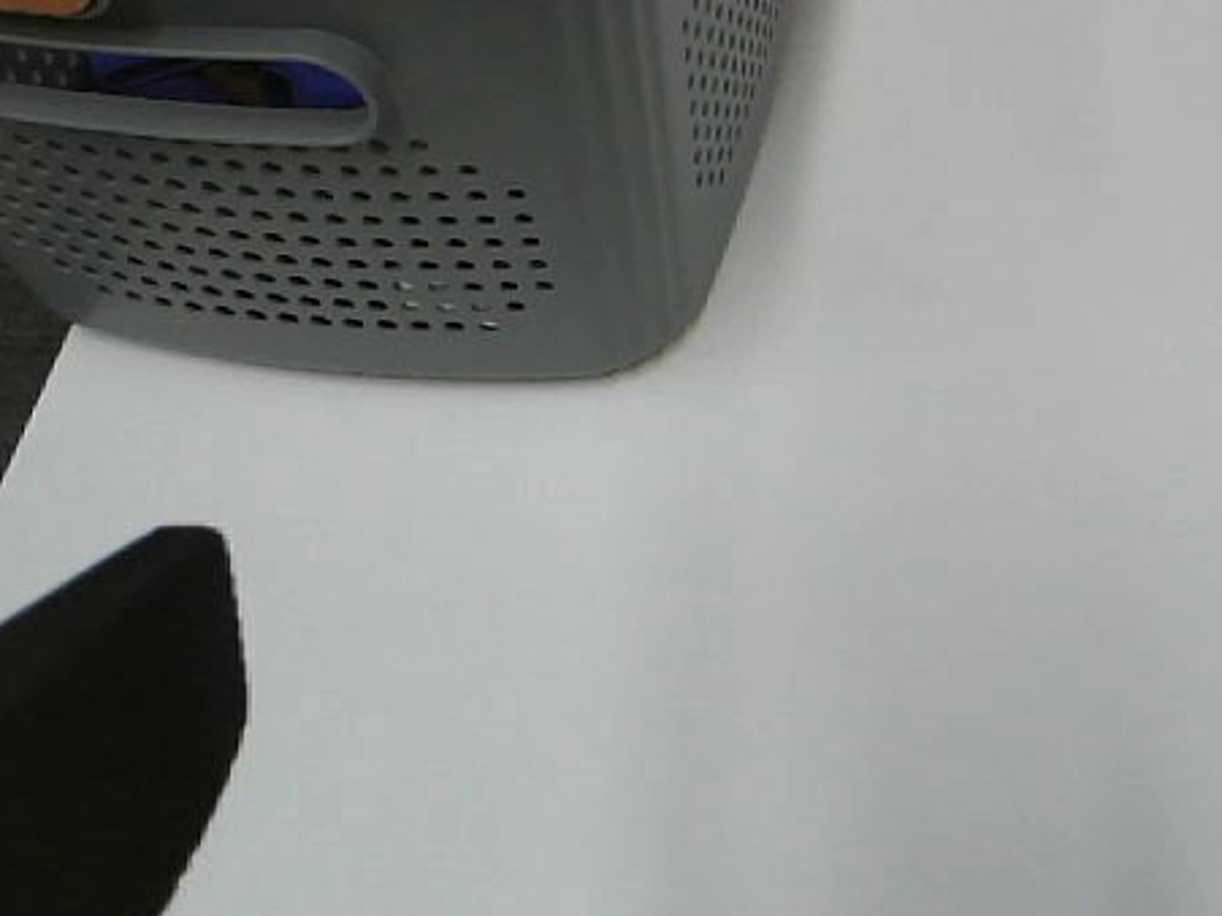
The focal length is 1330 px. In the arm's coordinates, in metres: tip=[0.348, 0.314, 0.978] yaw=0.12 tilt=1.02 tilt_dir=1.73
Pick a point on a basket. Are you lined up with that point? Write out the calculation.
Basket: at (453, 218)
Spot straight below the gripper: below the picture
Offset right in the picture ≈ -0.091 m
Offset up in the picture ≈ 0.185 m
Picture right, in the arm's axes = (cos(yaw), sin(yaw)) = (cos(0.12), sin(0.12)) = (0.993, 0.120)
Picture up, in the arm's axes = (-sin(yaw), cos(yaw)) = (-0.120, 0.993)
Move = offset right * picture right + offset up * picture up = -0.091 * (0.993, 0.120) + 0.185 * (-0.120, 0.993) = (-0.113, 0.173) m
New position = tip + move = (0.348, 0.314) + (-0.113, 0.173) = (0.235, 0.487) m
Distance to move = sqrt((-0.113)^2 + 0.173^2) = 0.207 m
Lined up (within 0.02 m)? 0.207 >= 0.02, so no
